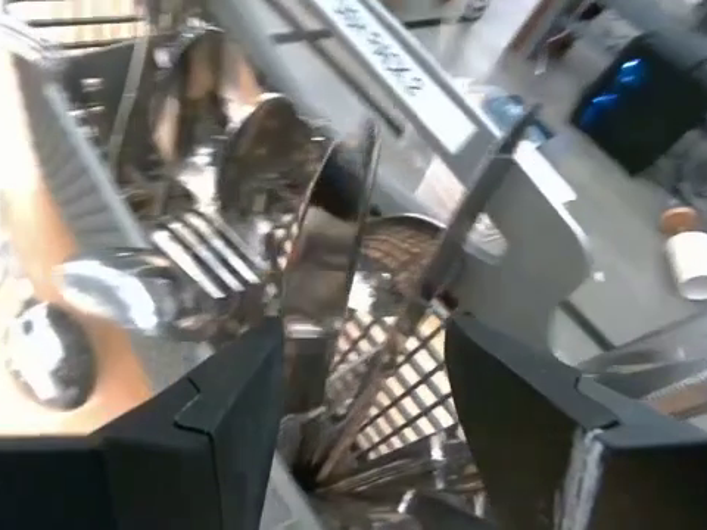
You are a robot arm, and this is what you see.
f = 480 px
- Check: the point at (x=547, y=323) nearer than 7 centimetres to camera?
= no
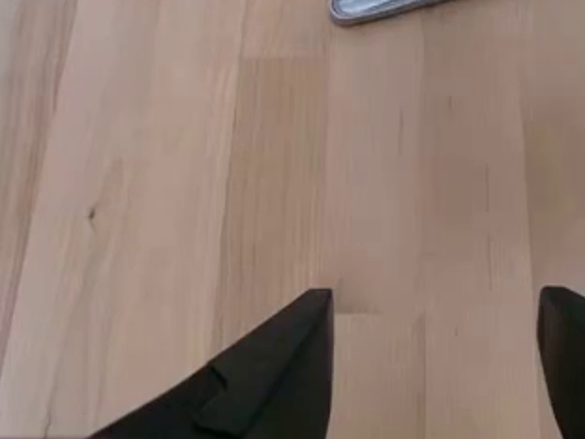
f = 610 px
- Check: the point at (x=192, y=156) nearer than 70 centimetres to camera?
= yes
